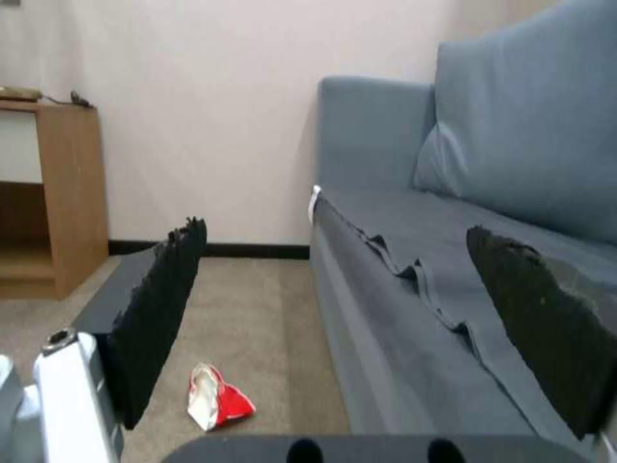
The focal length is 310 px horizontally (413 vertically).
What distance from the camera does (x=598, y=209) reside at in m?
0.686

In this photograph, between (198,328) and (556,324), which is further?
(198,328)

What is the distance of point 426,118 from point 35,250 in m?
1.428

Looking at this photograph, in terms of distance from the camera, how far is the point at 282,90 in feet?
4.132

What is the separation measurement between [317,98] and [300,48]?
172 mm

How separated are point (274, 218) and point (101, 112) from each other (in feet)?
2.402

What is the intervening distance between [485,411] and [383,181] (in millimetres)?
975

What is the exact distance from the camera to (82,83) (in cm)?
116.3

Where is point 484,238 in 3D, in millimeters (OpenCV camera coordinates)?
(64, 2, 114)

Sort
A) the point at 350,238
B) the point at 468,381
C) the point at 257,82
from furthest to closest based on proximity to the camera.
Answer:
the point at 257,82 → the point at 350,238 → the point at 468,381

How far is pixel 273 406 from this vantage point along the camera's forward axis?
70.5 centimetres

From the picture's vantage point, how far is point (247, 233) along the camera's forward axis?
1368mm

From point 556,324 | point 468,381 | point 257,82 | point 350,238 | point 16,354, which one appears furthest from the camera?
point 257,82

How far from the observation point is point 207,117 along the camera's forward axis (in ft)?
4.087

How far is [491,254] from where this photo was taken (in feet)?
0.353

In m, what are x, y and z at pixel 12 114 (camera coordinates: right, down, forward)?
(-0.811, -0.241, 0.850)

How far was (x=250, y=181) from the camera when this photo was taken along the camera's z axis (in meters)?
1.323

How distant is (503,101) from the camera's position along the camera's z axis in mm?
869

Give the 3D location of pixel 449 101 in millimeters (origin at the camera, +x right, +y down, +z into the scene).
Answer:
(477, -335, 1068)

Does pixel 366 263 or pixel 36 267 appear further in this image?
pixel 36 267

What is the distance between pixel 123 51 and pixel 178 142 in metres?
0.303

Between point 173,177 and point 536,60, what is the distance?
49.15 inches

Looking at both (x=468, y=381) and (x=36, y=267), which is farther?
(x=36, y=267)
